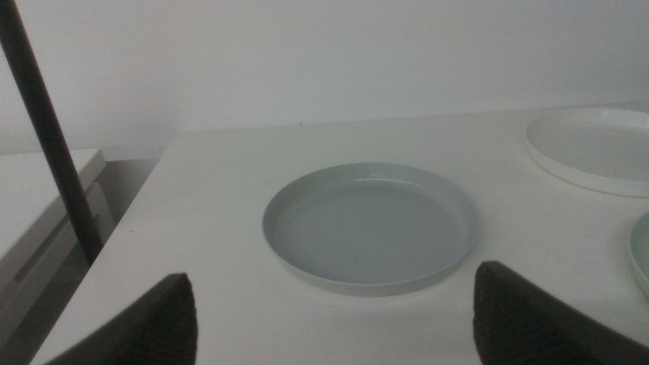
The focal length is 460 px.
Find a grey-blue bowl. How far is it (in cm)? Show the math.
Pixel: (370, 225)
Edges: (263, 229), (478, 229)
Size in the image = 478 − 263 = 215 px
Physical size ≈ 18.0 cm
Distance from the camera = focal length × physical size / size in the image = 460 × 18.0 / 215 = 38.5 cm
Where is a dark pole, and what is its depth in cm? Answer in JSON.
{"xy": [47, 132], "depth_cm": 39.7}
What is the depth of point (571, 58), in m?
0.58
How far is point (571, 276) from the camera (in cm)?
33.6
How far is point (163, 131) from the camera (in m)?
0.63
